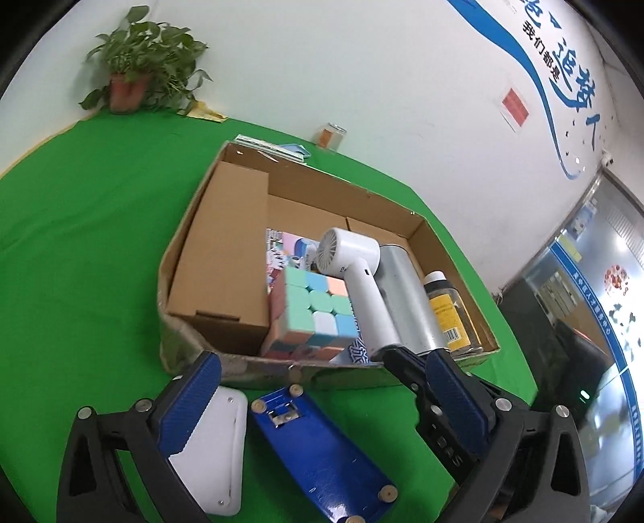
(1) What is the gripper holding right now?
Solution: Nothing, its jaws are open
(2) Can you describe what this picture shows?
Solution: An open gripper faces a green-covered table with a cardboard box holding a pastel puzzle cube, a small white hair dryer, a silver cylinder and a bottle, with a white object and a blue object in front and a potted plant behind.
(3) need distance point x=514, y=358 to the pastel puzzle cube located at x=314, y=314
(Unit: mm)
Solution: Straight line: 614 millimeters.
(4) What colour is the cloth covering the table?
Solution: Green
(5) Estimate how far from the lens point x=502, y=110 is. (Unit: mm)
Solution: Looks like 802 millimeters.
